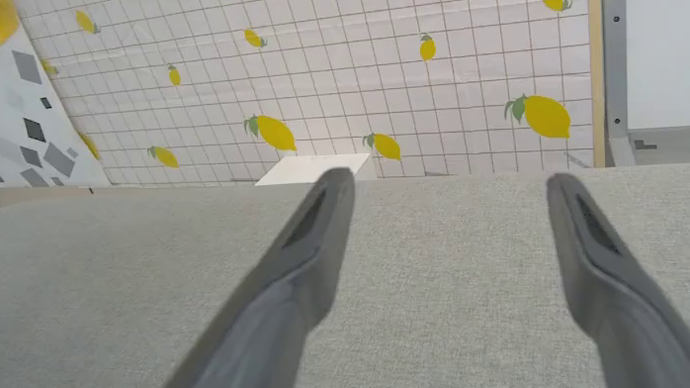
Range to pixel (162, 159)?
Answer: 1319 mm.
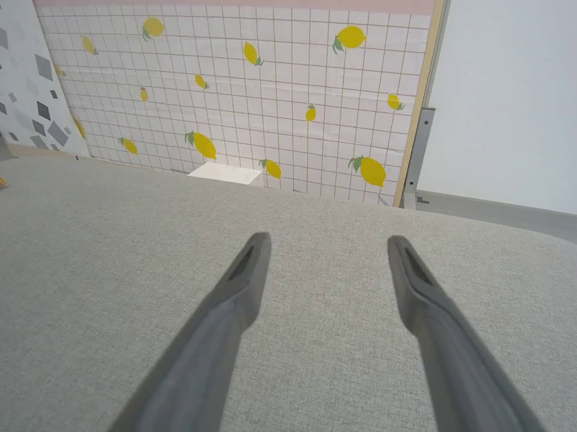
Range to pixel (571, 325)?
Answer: 256 mm.
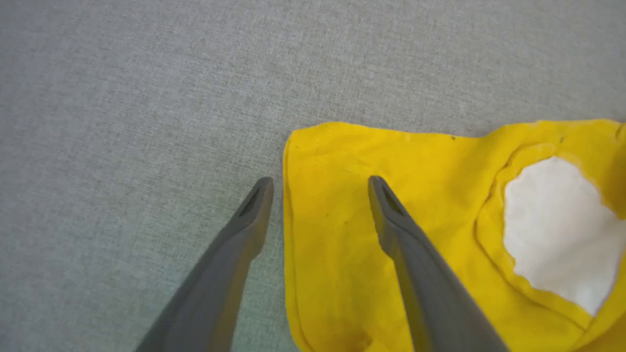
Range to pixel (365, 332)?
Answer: 106 mm.
